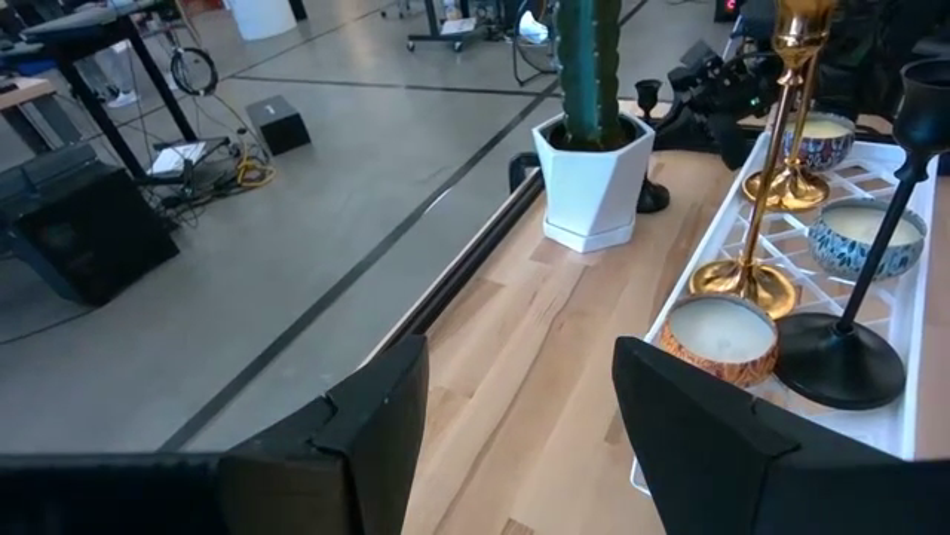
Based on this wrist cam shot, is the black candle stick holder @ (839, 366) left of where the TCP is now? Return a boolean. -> False
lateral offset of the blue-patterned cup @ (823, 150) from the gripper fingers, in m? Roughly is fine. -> 0.29 metres right
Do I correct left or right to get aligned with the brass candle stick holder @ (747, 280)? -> Right
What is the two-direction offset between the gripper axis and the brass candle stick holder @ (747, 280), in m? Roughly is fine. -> 0.17 metres right; 0.06 metres down
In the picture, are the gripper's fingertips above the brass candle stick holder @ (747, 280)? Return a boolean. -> False
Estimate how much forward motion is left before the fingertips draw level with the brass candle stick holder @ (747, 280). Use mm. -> 202 millimetres
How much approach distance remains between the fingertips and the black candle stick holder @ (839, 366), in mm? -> 131 millimetres
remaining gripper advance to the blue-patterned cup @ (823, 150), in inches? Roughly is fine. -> 13 inches
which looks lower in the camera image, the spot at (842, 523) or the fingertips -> The spot at (842, 523)
